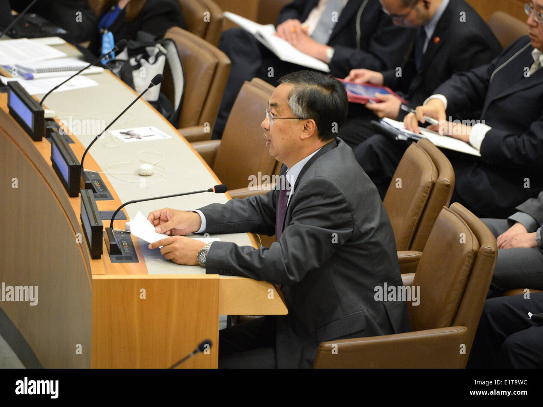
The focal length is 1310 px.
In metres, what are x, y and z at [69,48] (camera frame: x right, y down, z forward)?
(-1.18, -0.90, 7.61)

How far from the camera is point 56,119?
5496 millimetres

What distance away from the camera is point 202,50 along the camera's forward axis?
6.74 meters

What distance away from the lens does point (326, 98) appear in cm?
373

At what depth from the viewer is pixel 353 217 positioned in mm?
3568

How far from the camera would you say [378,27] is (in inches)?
319

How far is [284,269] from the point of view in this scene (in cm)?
343

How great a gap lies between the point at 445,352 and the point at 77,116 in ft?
8.67

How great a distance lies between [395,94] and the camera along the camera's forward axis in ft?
24.1

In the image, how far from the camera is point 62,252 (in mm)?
4195

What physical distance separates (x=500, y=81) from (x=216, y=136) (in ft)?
7.72

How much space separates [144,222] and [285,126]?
52cm

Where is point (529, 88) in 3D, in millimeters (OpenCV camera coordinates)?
(1174, -523, 5942)

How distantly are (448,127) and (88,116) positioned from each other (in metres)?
1.76

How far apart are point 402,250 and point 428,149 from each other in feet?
1.24

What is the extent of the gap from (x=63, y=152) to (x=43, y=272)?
600 millimetres

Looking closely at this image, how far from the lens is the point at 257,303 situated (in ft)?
11.6

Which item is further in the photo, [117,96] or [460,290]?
[117,96]

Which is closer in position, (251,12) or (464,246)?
(464,246)

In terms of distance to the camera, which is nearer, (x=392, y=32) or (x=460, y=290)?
(x=460, y=290)

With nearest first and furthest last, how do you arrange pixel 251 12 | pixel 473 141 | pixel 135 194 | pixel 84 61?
pixel 135 194
pixel 473 141
pixel 84 61
pixel 251 12

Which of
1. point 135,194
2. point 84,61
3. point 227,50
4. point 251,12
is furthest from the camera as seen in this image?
point 251,12

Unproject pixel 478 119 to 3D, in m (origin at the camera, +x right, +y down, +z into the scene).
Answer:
(1.08, -0.44, 6.84)
